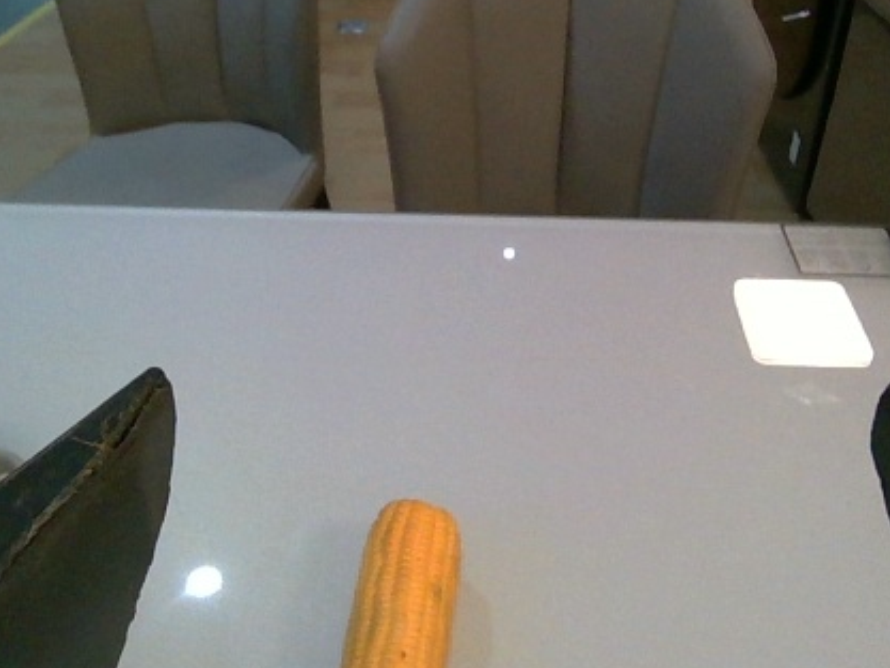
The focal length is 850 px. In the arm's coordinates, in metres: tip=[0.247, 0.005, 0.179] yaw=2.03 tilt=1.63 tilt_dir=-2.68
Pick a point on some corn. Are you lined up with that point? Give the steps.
Corn: pixel (402, 605)
Spot straight below the gripper: below the image
Error right in the image ≈ -0.041 m
Error up in the image ≈ 0.193 m
Image right, in the arm's axes = (cos(yaw), sin(yaw)) = (cos(2.03), sin(2.03)) = (-0.443, 0.896)
Image up, in the arm's axes = (-sin(yaw), cos(yaw)) = (-0.896, -0.443)
Move = error right × image right + error up × image up = -0.041 × (-0.443, 0.896) + 0.193 × (-0.896, -0.443) = (-0.155, -0.122) m
Goal = tip + move = (0.247, 0.005) + (-0.155, -0.122) = (0.092, -0.117) m
Length of the move = √((-0.155)² + (-0.122)²) = 0.197 m
Lined up (within 0.02 m)? 0.197 ≥ 0.02, so no
